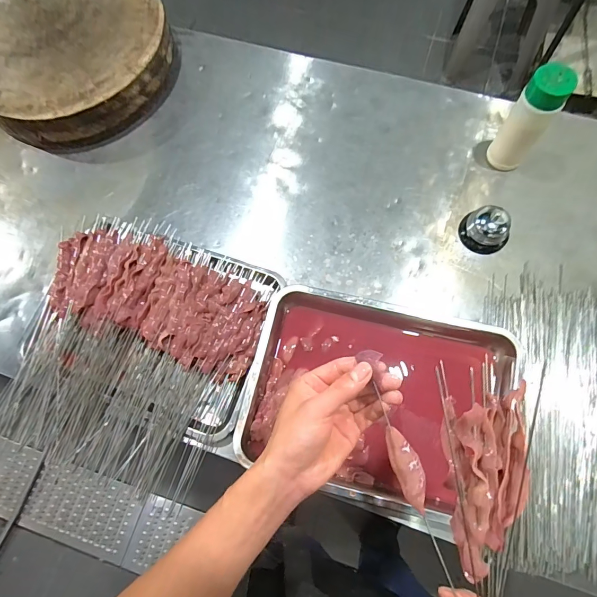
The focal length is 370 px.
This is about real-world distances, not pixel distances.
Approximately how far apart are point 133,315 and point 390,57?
1.96 m

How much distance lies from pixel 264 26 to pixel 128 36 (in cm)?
158.6

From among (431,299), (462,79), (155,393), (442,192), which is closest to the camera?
(155,393)

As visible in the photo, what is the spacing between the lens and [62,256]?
0.62 meters

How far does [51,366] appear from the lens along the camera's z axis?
56.2cm

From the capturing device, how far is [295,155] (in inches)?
28.68

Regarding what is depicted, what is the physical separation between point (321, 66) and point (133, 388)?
717mm

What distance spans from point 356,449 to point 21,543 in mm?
1416

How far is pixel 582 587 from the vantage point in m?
0.46

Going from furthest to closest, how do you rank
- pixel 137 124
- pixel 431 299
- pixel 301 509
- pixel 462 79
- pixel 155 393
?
pixel 462 79 > pixel 301 509 > pixel 137 124 > pixel 431 299 > pixel 155 393

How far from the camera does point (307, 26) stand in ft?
6.75

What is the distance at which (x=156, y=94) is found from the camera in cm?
77.2

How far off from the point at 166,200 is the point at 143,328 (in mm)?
272

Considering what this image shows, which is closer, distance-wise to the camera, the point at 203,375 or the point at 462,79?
the point at 203,375

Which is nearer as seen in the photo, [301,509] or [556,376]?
[556,376]

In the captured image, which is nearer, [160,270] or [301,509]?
[160,270]

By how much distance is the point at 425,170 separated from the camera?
70.4 cm

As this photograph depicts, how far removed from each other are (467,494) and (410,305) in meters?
0.35

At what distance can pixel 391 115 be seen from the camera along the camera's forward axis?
0.75 metres

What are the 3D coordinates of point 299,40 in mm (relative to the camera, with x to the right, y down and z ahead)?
(2, -1310, 2051)

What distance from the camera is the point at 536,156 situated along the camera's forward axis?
0.71m

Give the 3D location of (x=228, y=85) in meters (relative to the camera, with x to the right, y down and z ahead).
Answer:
(-0.142, -0.424, 0.795)

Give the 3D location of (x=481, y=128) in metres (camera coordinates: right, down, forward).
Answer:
(0.349, -0.316, 0.740)
